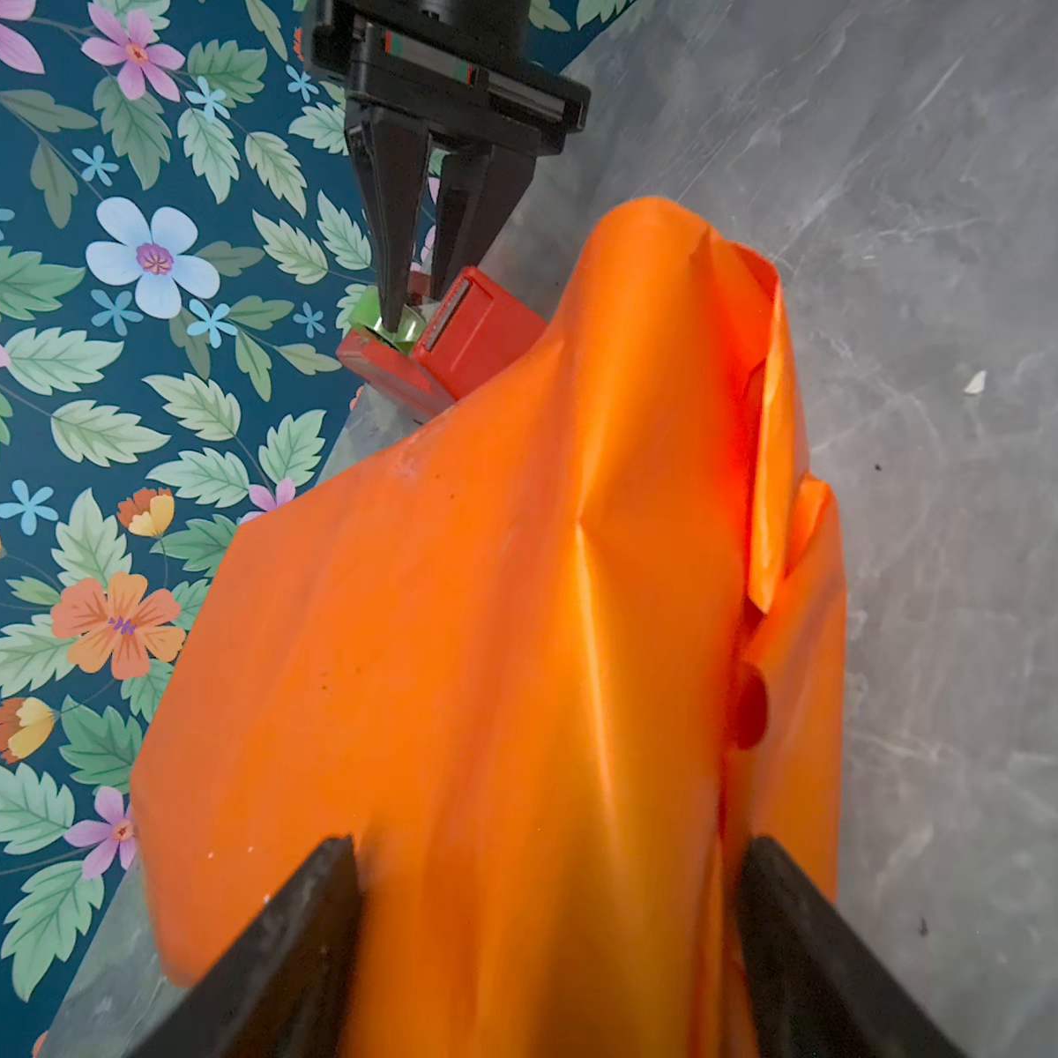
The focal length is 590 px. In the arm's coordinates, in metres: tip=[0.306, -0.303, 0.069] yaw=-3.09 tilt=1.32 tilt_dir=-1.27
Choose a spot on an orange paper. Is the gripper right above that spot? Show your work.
Orange paper: pixel (512, 670)
Going straight down, the gripper lands at: (547, 880)
Error right in the image: about 0.019 m, ignoring height (the point only appears left of the landing spot because of the viewpoint)
Error up in the image: about 0.016 m
Image right, in the arm's axes = (cos(yaw), sin(yaw)) = (cos(-3.09), sin(-3.09)) = (-0.999, -0.052)
Image up, in the arm's axes = (-sin(yaw), cos(yaw)) = (0.052, -0.999)
Move = error right * image right + error up * image up = 0.019 * (-0.999, -0.052) + 0.016 * (0.052, -0.999) = (-0.018, -0.017) m
Target = tip + move = (0.306, -0.303) + (-0.018, -0.017) = (0.288, -0.320) m
Distance to move = sqrt((-0.018)^2 + (-0.017)^2) = 0.025 m
Lined up (within 0.02 m)? 0.025 >= 0.02, so no
